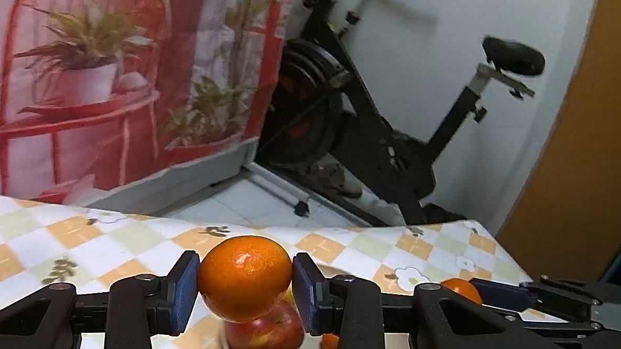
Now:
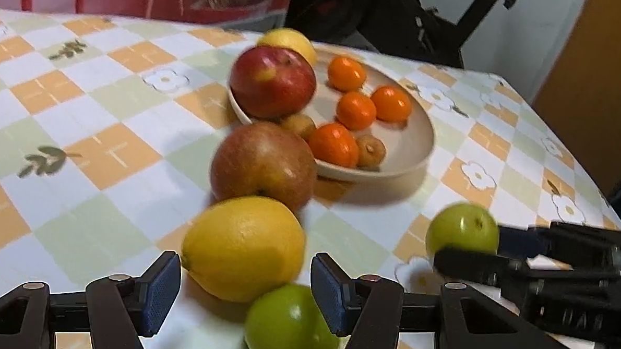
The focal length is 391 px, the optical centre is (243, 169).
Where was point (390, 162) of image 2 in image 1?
out of view
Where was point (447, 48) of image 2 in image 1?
[419, 166]
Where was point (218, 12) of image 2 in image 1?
[192, 149]
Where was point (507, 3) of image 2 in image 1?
[477, 117]
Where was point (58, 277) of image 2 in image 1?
out of view
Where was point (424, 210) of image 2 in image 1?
out of view
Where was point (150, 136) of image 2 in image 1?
out of view
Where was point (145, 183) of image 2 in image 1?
out of view
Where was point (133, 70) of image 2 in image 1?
hidden
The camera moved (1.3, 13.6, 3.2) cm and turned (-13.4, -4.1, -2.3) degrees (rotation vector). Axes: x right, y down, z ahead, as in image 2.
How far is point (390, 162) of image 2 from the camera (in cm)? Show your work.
In image 1: out of view, so can't triangulate
Depth by eye ≈ 31.7 cm
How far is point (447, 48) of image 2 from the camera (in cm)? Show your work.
In image 1: (419, 166)
Lens distortion: too large to triangulate
Depth by eye ≈ 107.1 cm
